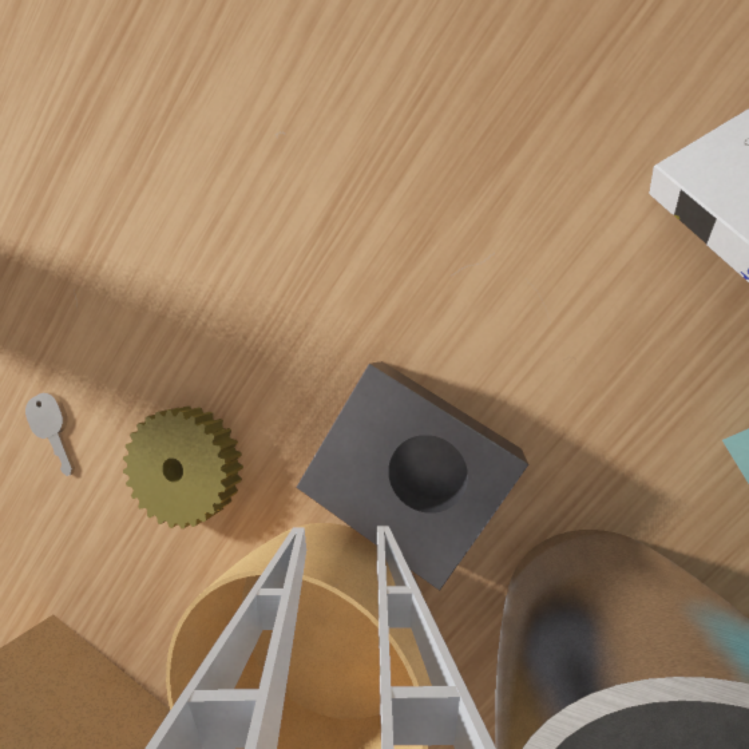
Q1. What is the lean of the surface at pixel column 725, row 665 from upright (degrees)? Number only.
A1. 1

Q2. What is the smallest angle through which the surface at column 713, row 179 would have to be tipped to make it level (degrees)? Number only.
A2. 27

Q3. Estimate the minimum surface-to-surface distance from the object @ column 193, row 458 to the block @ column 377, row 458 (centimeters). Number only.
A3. 3.8

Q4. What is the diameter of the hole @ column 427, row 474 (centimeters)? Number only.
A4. 3.0

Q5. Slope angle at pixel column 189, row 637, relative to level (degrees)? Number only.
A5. 89

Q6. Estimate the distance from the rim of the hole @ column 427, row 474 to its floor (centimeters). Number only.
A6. 1.5

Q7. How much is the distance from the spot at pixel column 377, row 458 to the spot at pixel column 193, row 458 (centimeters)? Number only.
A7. 9.0

